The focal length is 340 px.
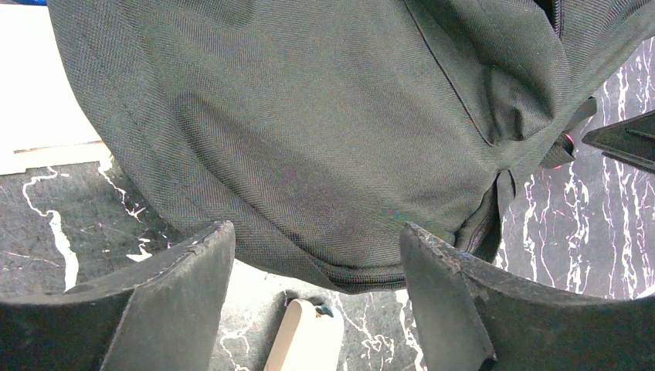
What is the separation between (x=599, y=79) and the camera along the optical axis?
0.832 ft

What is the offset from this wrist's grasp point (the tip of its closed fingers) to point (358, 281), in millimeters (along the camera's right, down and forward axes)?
(21, 29, 18)

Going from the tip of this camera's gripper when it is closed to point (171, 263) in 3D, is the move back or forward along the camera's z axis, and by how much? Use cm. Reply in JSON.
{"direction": "back", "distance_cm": 5.7}

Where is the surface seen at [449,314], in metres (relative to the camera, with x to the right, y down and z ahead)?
(0.036, 0.035, 0.093)

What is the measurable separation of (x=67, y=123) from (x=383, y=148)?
0.592 ft

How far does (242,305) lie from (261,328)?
24 millimetres

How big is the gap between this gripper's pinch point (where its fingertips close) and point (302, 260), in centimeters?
1.7

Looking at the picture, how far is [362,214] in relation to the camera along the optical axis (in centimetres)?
19.8

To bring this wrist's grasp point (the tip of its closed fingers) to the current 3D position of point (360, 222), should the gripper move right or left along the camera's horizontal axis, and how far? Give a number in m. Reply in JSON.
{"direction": "right", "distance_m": 0.024}

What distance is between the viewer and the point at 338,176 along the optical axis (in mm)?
206

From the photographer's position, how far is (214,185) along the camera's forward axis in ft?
0.509

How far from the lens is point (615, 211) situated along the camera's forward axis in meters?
0.463

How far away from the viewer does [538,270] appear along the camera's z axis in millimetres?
391

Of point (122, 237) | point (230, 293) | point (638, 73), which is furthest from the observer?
point (638, 73)

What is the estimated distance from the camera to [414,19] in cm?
20.6

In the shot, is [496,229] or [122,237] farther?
[496,229]

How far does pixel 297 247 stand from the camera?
0.504 ft

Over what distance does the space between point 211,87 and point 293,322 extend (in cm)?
16.2

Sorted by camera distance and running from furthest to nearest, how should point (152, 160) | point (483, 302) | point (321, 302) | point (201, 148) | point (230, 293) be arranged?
point (321, 302) → point (230, 293) → point (201, 148) → point (152, 160) → point (483, 302)

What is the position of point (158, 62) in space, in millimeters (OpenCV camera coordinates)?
(-78, -60, 159)

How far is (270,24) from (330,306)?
0.199m

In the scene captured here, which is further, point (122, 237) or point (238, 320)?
point (238, 320)

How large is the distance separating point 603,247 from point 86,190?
593mm

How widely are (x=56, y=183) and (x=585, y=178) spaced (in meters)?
0.544

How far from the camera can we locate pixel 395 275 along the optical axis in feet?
0.585

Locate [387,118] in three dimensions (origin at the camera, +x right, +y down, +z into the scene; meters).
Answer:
(0.043, -0.045, 0.215)

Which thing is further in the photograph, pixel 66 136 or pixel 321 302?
pixel 321 302
